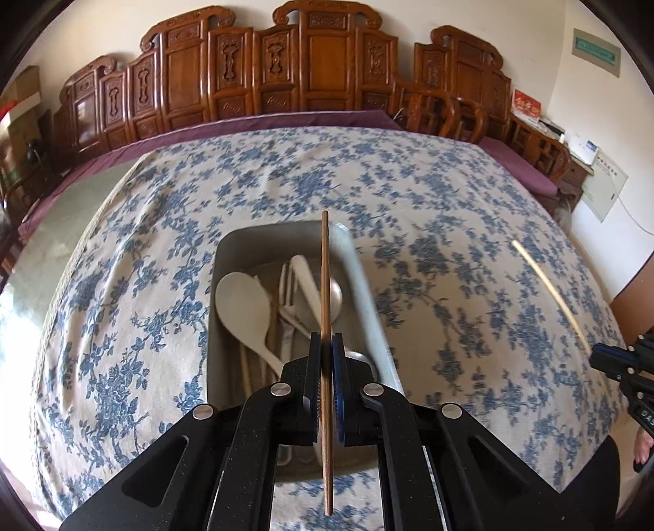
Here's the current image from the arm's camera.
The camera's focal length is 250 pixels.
Relative to the white rice paddle at (245,306), how far back does the blue-flowered cloth at (470,196) sit in cm? Leave out the unit.
19.3
Tell me the distance between the blue-flowered cloth at (470,196) and the white rice paddle at (245,306). Report lengths in cm. Leave out the unit.
42.6
For the spot at (361,469) and the spot at (138,212), which is farther from the camera?
spot at (138,212)
How far away does the spot at (144,113) sit from the point where this was shot in cm? Leave out the unit.
83.3
From this vantage point, how far off is the spot at (339,67) in cm? Leave out the unit.
88.6
Give the 3D distance separating the spot at (207,265) and the spot at (361,469). Report lengths in cm. Leave out the unit.
25.6
Please report the distance between the lens and the spot at (207,265). Report lengths in cm. Leave out the unit.
26.4
Need to know the nearer one: the spot at (400,249) or the spot at (476,331).
spot at (476,331)
